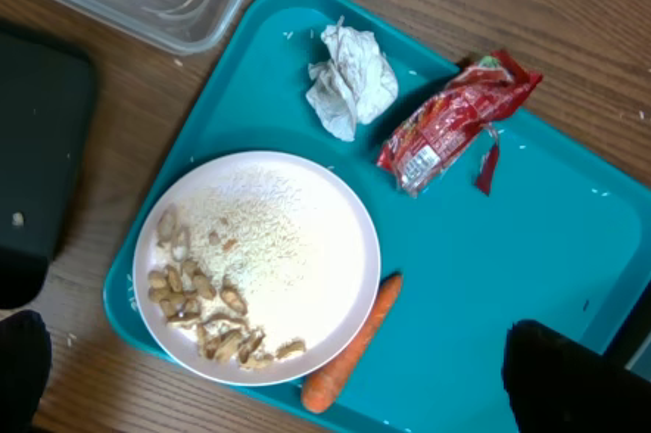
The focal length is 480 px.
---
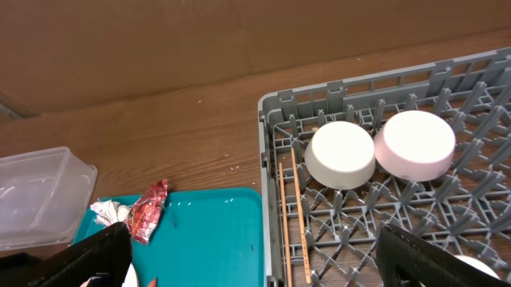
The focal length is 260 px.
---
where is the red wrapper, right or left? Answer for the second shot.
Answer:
left
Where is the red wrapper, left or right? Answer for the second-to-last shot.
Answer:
right
